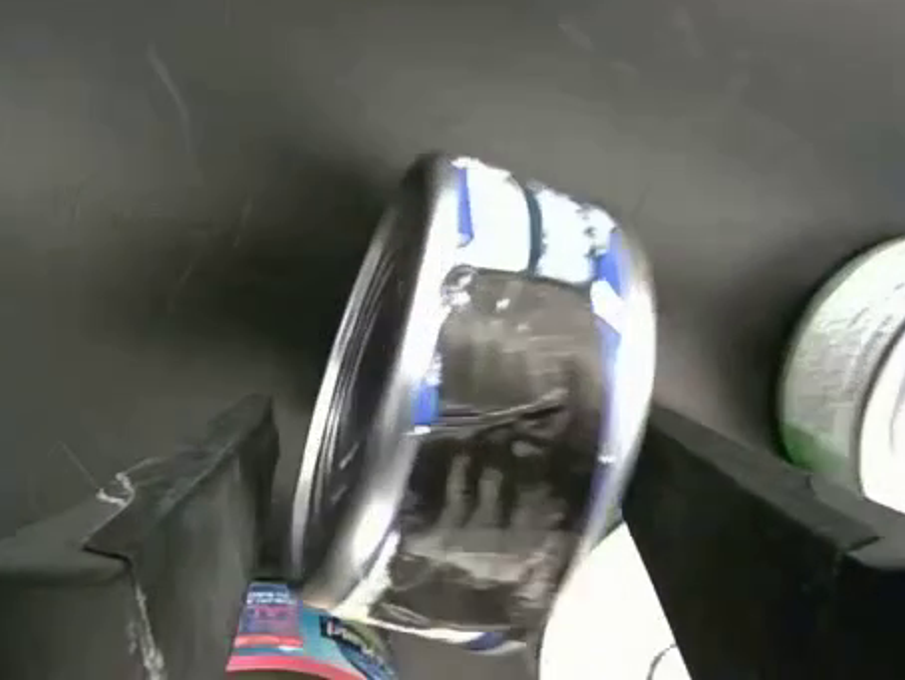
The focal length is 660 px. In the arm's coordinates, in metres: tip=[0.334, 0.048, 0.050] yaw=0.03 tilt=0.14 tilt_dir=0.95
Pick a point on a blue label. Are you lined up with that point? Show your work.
Blue label: pixel (519, 304)
Spot straight below the gripper: (458, 427)
Offset right in the picture ~ 0.004 m
Offset up in the picture ~ 0.025 m
Picture right, in the arm's axes = (cos(yaw), sin(yaw)) = (cos(0.03), sin(0.03)) = (1.000, 0.030)
Picture up, in the arm's axes = (-sin(yaw), cos(yaw)) = (-0.030, 1.000)
Move = offset right * picture right + offset up * picture up = 0.004 * (1.000, 0.030) + 0.025 * (-0.030, 1.000) = (0.003, 0.025) m
New position = tip + move = (0.334, 0.048) + (0.003, 0.025) = (0.337, 0.073) m
Length of the move = sqrt(0.003**2 + 0.025**2) = 0.025 m
Lined up (within 0.02 m)? 0.025 >= 0.02, so no
